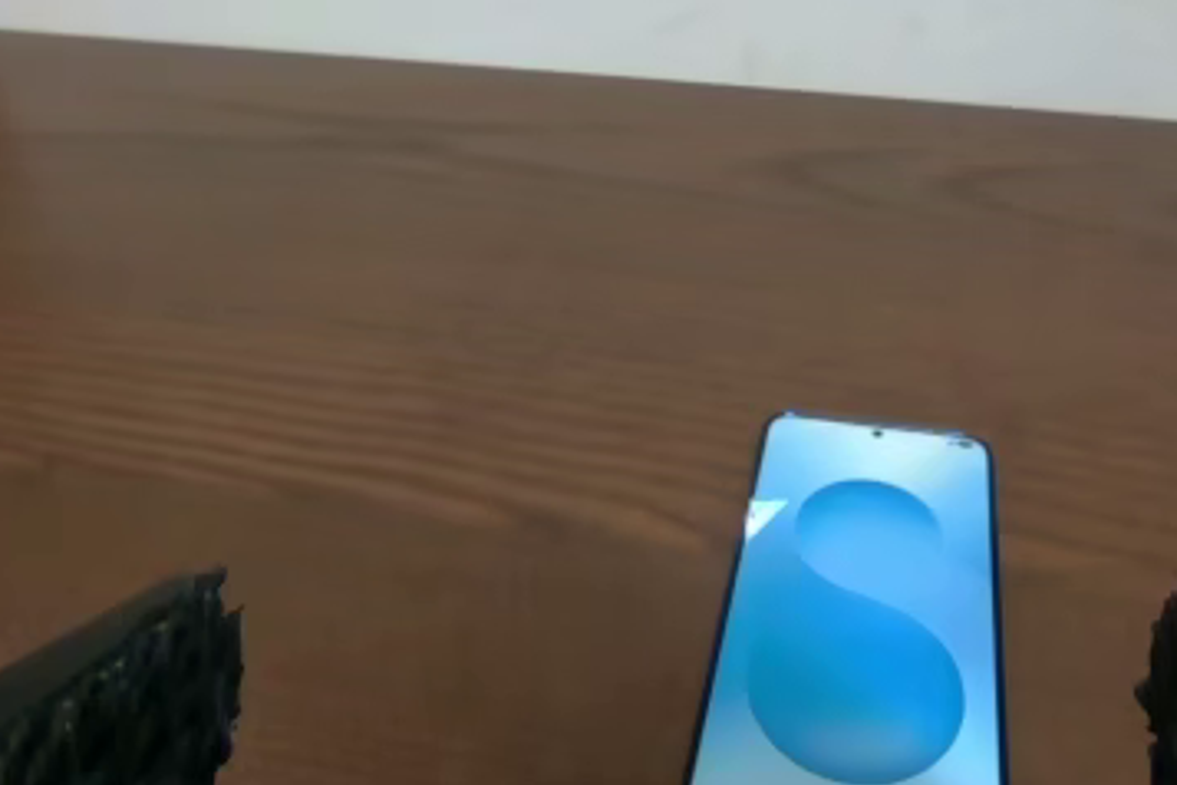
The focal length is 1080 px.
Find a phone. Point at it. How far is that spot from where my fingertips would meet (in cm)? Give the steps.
Where the fingertips would meet: at (693, 638), depth ≈ 9.5 cm
Phone: at (845, 763), depth ≈ 25.4 cm
Forward = object depth - fingertip depth = 25.4 - 9.5 = 15.9 cm
Right of the fingertips ≈ 3.5 cm
Down from the fingertips ≈ 8.7 cm
Total distance = sqrt(forward^2 + right^2 + down^2) = sqrt(15.9^2 + 3.5^2 + 8.7^2) = 18.5 cm
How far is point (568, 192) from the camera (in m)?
0.510
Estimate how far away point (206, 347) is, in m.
0.400
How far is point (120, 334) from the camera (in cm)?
40.7
